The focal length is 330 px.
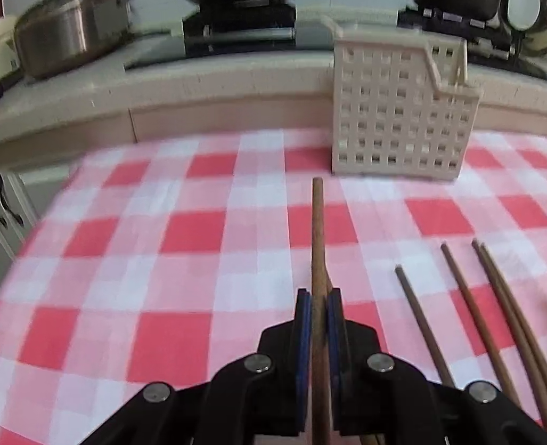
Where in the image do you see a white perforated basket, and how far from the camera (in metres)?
(401, 119), 0.284 metres

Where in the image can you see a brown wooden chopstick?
[318, 236]

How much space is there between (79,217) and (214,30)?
418 mm

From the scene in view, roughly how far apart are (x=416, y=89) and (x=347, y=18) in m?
0.688

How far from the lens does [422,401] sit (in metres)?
0.058

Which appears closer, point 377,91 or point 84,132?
point 377,91

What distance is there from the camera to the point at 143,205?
0.326 m

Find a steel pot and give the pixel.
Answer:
[65,29]

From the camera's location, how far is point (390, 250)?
0.251 metres

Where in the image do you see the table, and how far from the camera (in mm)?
(193,284), 241 mm

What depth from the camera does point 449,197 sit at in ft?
0.983

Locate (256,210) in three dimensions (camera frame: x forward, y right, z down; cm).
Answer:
(30.4, -1.5, -1.1)

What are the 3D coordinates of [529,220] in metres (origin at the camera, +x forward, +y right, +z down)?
(0.262, 0.259, -0.002)

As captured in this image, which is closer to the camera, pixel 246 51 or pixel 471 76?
pixel 471 76

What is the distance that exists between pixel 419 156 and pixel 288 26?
388 mm

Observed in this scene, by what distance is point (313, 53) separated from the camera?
1.362ft

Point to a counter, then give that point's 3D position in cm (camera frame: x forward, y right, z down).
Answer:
[225, 77], at (37.2, -6.3, -17.6)

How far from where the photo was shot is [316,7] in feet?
2.605

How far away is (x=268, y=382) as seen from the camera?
0.074 m

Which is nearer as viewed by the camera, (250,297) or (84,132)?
(250,297)

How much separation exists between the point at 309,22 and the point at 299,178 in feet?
1.874

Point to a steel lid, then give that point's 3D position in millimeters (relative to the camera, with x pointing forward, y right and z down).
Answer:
(537, 7), at (513, 668, -579)

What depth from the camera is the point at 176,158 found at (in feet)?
1.306
